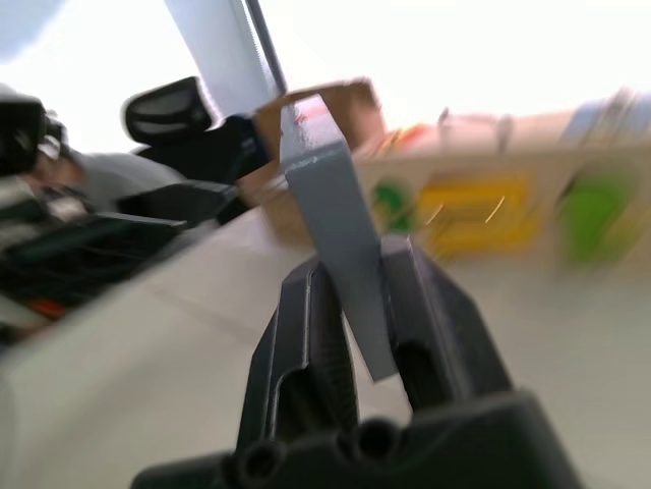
viewer distance to pixel (602, 238) - 0.327 m.
viewer distance to the lid near (330, 219) - 0.090 m.
viewer distance to pixel (198, 219) - 0.193 m.
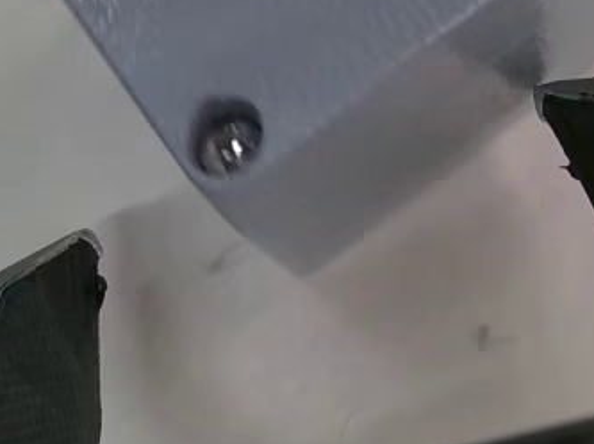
viewer distance to pixel (255, 293) - 0.119 m.
viewer distance to pixel (29, 327) - 0.083 m.
viewer distance to pixel (231, 345) - 0.117 m.
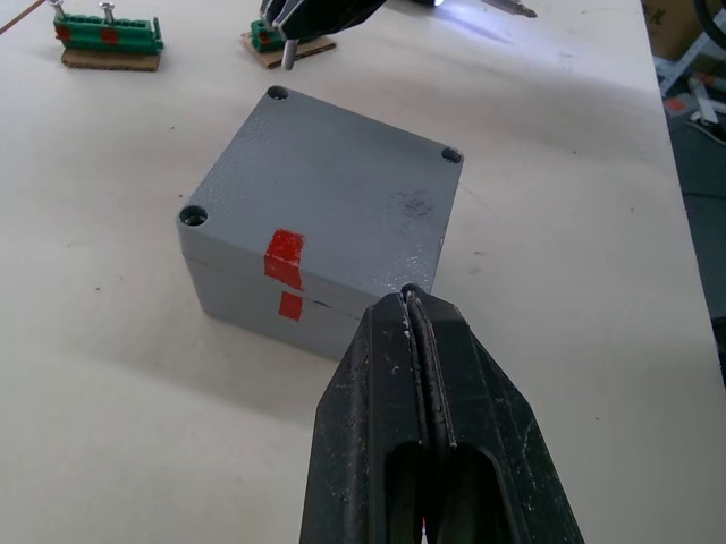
viewer distance to the lid near (328, 187) - 0.145 m.
viewer distance to pixel (336, 181) - 0.147 m.
viewer distance to pixel (372, 167) - 0.153 m.
